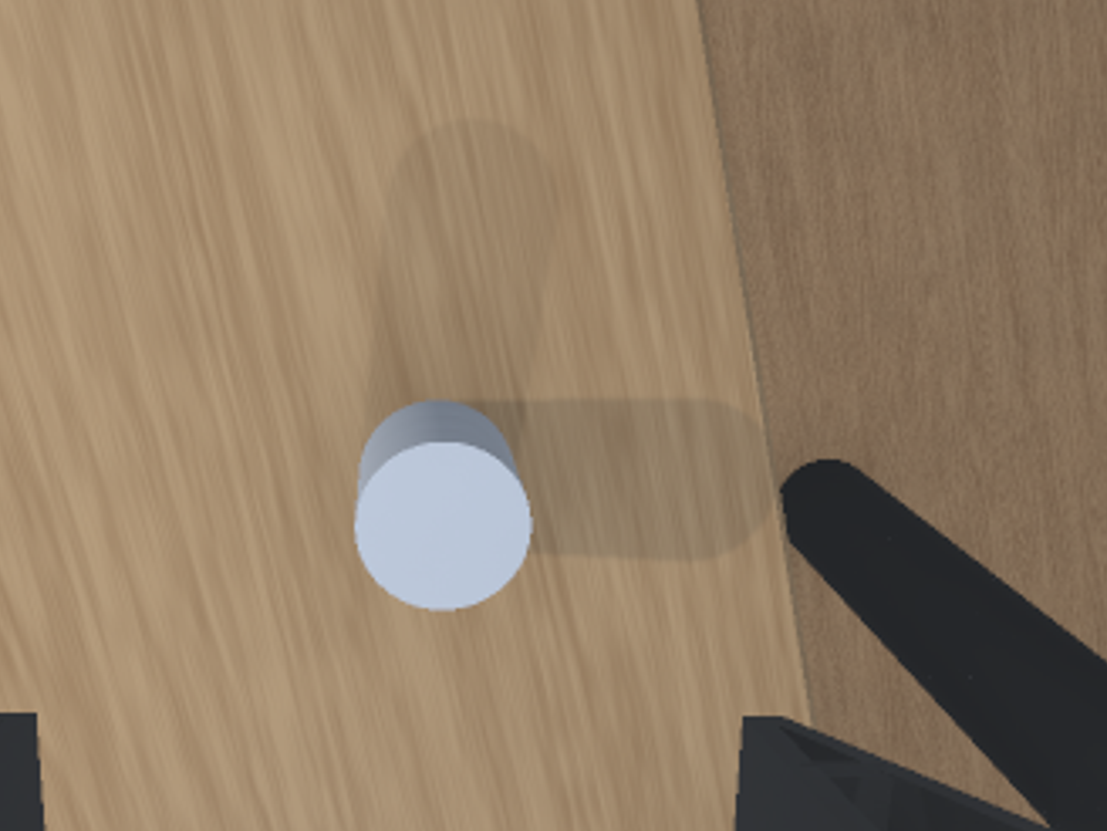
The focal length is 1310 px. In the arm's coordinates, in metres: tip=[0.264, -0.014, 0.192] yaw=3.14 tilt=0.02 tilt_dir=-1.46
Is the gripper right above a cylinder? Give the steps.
Cylinder: at (440, 508)
Going straight down, the gripper lands at: (389, 333)
Error right in the image ≈ 0.012 m
Error up in the image ≈ -0.033 m
Image right, in the arm's axes = (cos(yaw), sin(yaw)) = (cos(3.14), sin(3.14)) = (-1.000, 0.002)
Image up, in the arm's axes = (-sin(yaw), cos(yaw)) = (-0.002, -1.000)
Move = error right × image right + error up × image up = 0.012 × (-1.000, 0.002) + (-0.033) × (-0.002, -1.000) = (-0.012, 0.033) m
Goal = tip + move = (0.264, -0.014) + (-0.012, 0.033) = (0.252, 0.019) m
Length of the move = √((-0.012)² + 0.033²) = 0.035 m
Lined up (within 0.02 m)? 0.035 ≥ 0.02, so no
